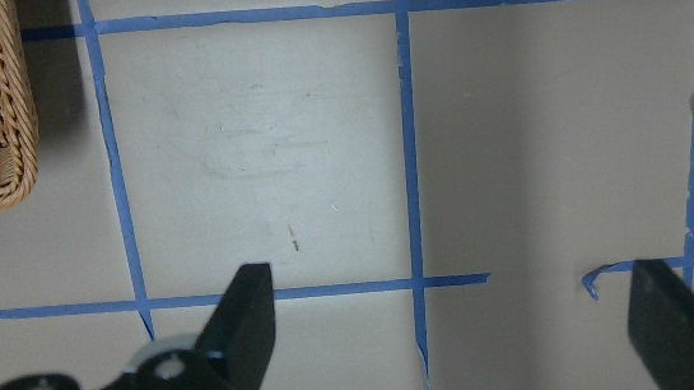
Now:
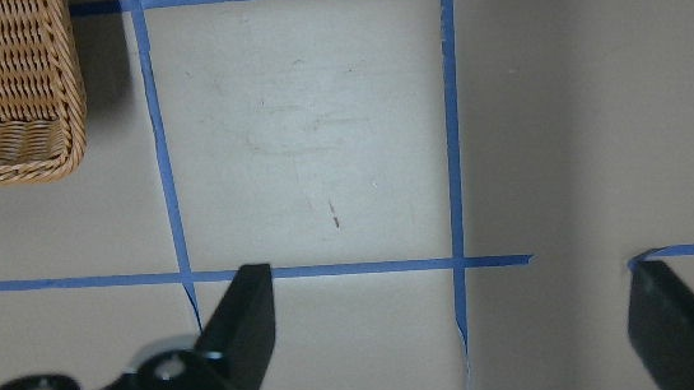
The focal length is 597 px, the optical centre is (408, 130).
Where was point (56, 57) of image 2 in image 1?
[7, 84]
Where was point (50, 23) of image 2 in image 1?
[1, 49]
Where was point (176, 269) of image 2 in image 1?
[132, 297]
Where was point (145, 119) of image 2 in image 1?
[100, 144]
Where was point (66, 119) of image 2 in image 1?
[17, 146]
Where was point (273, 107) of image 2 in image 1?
[230, 132]
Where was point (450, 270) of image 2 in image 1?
[409, 291]
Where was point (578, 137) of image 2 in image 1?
[532, 157]
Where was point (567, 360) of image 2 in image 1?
[525, 376]
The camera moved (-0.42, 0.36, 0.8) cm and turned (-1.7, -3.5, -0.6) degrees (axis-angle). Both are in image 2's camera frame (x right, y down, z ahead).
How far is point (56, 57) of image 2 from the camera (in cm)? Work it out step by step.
In image 1: (7, 84)
Lens distortion: small
With the camera's turn undone = (7, 84) rotated by (1.7, 3.5, 0.6) degrees = (57, 64)
Disparity in y = 64 − 57 = 7 px, too small to triangulate
Estimated depth ≈ 39.6 cm
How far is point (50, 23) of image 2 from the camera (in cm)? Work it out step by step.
In image 1: (1, 49)
Lens distortion: small
With the camera's turn undone = (1, 49) rotated by (1.7, 3.5, 0.6) degrees = (52, 30)
Disparity in y = 30 − 23 = 7 px, too small to triangulate
Estimated depth ≈ 39.1 cm
